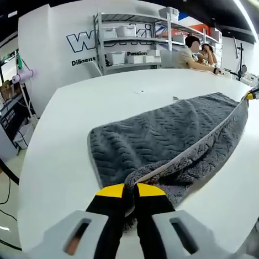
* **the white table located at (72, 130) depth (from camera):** 31.2 cm
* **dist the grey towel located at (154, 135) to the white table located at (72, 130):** 23.1 cm
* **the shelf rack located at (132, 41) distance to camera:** 227.8 cm
